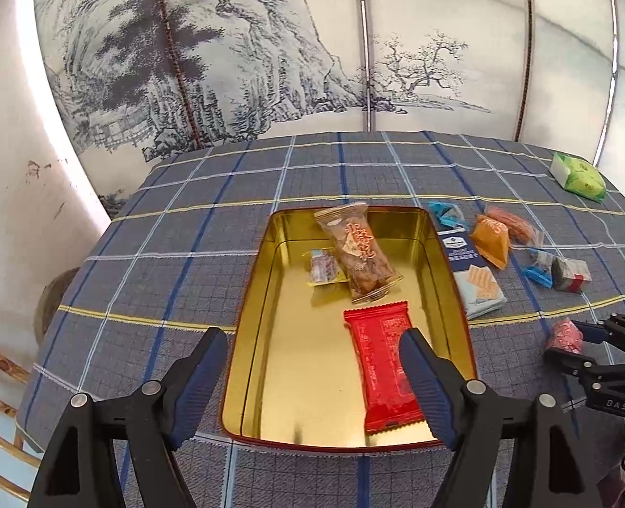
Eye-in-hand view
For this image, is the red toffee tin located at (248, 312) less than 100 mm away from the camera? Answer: no
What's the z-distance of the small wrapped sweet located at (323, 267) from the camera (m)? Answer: about 0.274 m
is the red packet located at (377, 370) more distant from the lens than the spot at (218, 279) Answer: no
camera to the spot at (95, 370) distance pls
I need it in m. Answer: about 0.221 m
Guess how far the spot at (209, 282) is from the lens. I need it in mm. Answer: about 302 mm
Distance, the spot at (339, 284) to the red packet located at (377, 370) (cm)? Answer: about 10.6 cm
